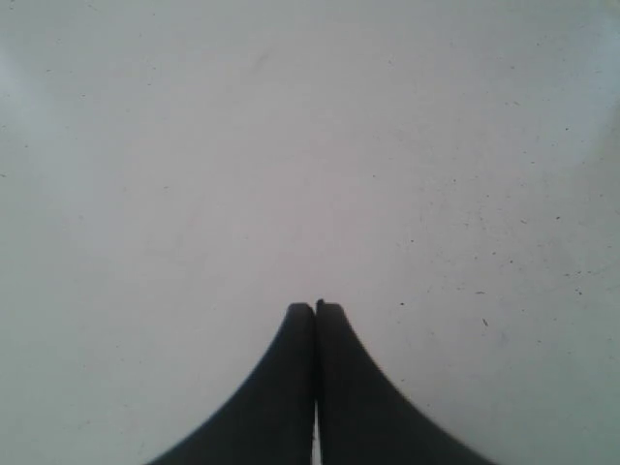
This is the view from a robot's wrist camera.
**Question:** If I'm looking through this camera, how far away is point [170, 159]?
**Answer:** 34.3 centimetres

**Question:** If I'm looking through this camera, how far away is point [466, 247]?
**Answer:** 27.8 centimetres

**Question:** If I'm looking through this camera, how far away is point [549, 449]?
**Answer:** 20.8 centimetres

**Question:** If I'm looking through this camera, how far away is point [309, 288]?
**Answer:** 27.0 centimetres

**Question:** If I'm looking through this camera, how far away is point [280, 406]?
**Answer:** 7.3 centimetres

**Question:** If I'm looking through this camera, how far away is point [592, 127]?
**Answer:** 32.1 centimetres

